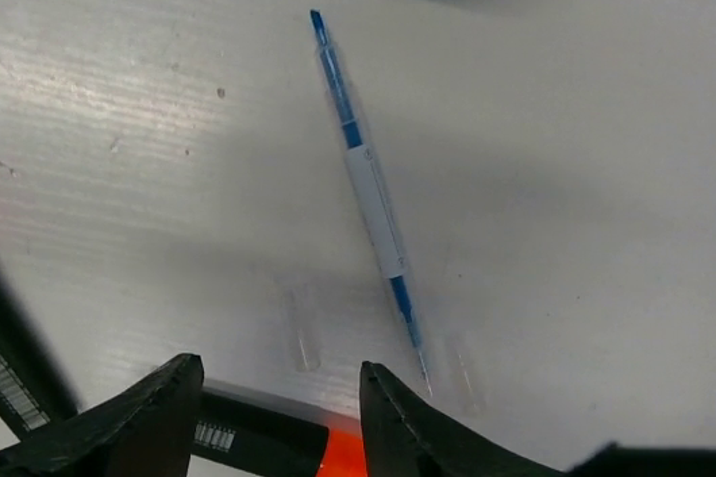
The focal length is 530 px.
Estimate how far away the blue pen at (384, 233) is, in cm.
19.2
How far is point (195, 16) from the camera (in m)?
0.171
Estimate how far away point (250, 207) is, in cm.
19.0
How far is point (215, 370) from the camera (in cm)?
20.6
